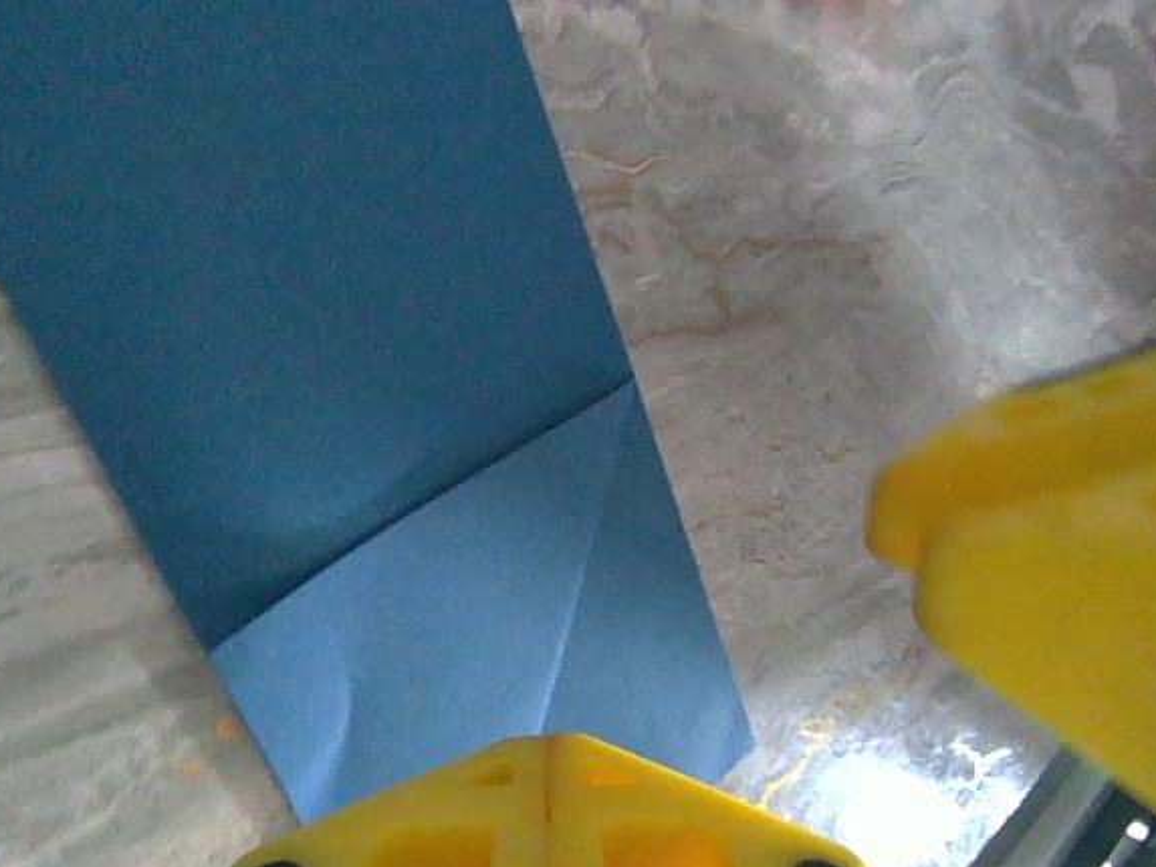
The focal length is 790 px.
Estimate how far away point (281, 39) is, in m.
0.120
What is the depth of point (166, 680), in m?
0.118
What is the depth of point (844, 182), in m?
0.191
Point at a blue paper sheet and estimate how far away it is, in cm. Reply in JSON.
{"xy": [277, 230], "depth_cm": 12.2}
